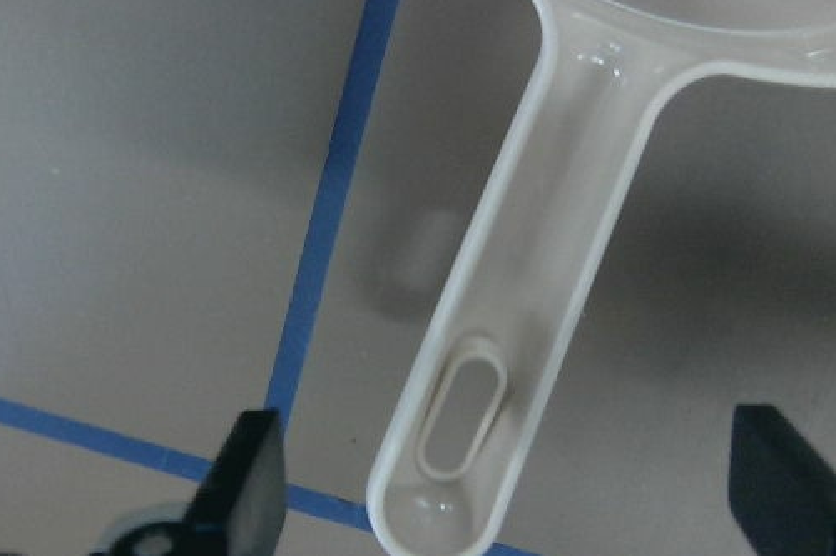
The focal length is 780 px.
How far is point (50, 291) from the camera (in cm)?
26.3
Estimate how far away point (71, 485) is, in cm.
27.8
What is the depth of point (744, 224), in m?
0.250
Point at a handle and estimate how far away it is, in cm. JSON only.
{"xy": [445, 443], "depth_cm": 26.9}
